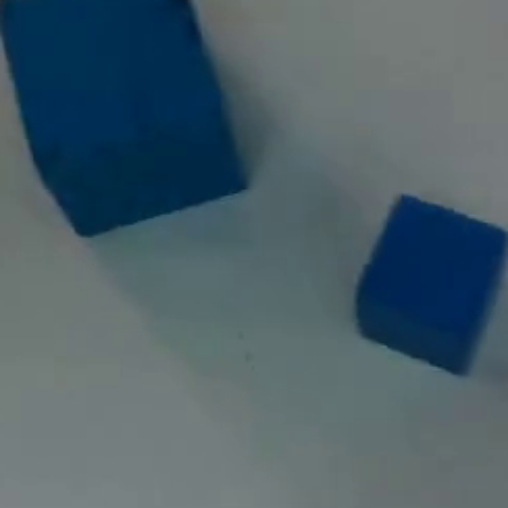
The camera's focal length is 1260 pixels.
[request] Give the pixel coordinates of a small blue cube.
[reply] (436, 282)
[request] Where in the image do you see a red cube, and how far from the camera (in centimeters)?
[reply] not in frame
